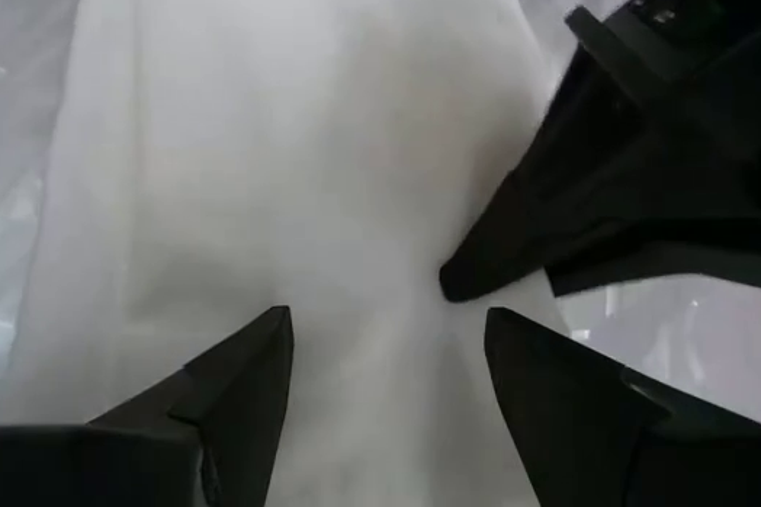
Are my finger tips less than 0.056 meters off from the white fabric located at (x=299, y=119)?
no
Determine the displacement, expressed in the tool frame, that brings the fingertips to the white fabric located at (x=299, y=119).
left 0.024 meters, up 0.043 meters and forward 0.058 meters
